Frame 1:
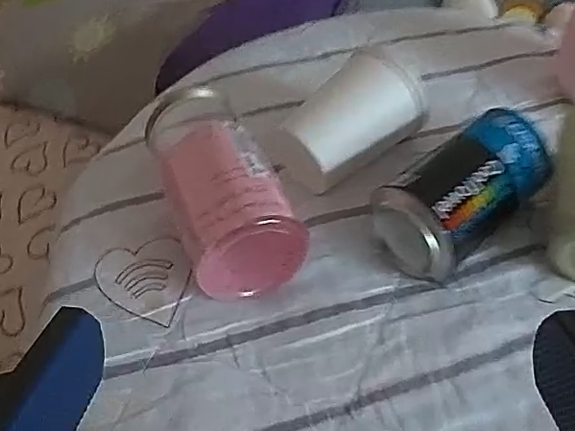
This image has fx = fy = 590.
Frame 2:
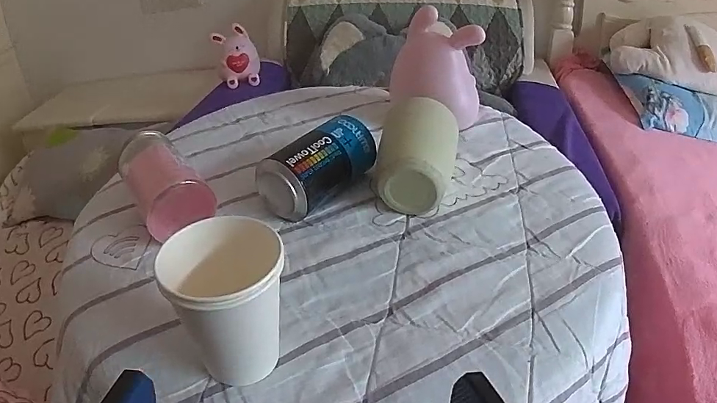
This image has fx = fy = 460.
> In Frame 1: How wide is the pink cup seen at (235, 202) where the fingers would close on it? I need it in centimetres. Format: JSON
{"value_cm": 6}
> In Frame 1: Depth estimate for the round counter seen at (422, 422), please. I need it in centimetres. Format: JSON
{"value_cm": 27}
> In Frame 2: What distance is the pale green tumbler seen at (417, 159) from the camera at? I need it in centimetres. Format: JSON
{"value_cm": 36}
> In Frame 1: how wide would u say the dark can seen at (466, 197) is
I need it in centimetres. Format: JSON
{"value_cm": 6}
